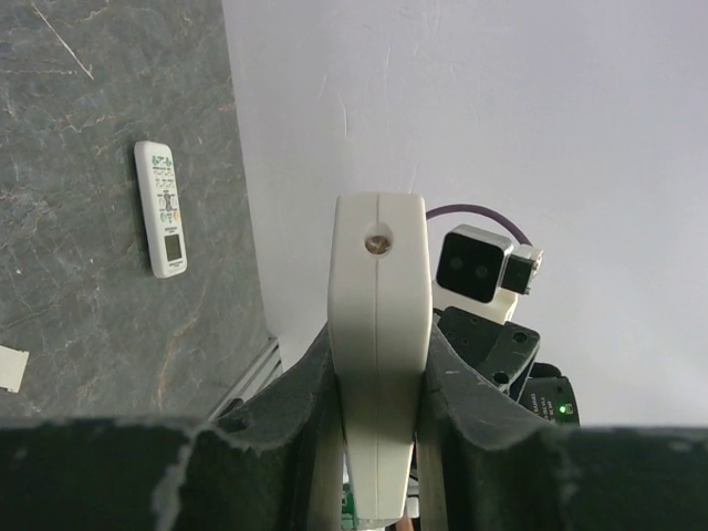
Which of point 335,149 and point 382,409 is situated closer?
point 382,409

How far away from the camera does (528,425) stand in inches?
2.74

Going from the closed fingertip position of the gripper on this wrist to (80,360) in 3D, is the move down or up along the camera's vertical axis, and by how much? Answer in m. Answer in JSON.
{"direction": "down", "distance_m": 0.055}

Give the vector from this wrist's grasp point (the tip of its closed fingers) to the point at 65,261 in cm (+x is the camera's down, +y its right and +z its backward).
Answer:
(-2.2, -22.7, -22.8)

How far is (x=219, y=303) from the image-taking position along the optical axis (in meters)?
0.642

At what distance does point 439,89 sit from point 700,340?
2.014 feet

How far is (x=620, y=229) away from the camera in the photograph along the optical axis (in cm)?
75.6

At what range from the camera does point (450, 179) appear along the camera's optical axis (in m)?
0.779

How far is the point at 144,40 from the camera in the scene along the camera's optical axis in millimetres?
506

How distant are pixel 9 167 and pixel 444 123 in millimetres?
595

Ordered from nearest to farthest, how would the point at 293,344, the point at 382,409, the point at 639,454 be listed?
the point at 639,454, the point at 382,409, the point at 293,344

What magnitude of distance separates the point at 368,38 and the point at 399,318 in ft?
2.475

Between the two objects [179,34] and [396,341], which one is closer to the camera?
[396,341]

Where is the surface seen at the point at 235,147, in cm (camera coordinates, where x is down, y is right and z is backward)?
(-17.8, -17.8, -73.6)

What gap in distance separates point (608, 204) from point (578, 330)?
0.220m

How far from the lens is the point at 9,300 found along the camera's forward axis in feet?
1.069

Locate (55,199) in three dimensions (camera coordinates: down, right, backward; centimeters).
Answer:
(-4.9, -22.2, -37.1)

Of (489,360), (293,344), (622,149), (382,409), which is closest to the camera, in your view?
(382,409)

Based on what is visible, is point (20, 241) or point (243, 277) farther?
point (243, 277)

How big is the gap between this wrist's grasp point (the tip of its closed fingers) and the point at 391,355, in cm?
4.9

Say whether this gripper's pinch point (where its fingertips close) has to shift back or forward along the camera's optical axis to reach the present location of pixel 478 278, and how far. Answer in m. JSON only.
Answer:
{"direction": "forward", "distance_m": 0.158}

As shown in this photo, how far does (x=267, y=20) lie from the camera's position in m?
0.760

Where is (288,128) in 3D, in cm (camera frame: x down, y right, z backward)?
(-22.3, -10.6, -78.8)

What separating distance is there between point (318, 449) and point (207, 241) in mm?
571

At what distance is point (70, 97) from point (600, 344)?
814 millimetres

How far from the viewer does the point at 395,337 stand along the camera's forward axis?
0.097 metres

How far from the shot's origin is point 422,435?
11.4 centimetres
